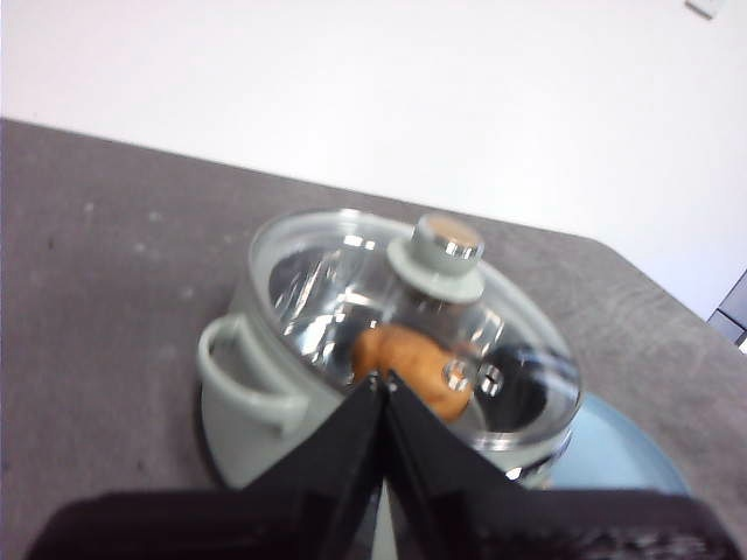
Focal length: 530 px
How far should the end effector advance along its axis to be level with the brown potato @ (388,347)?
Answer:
About 22 centimetres
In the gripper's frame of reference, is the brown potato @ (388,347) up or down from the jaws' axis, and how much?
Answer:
11 centimetres down
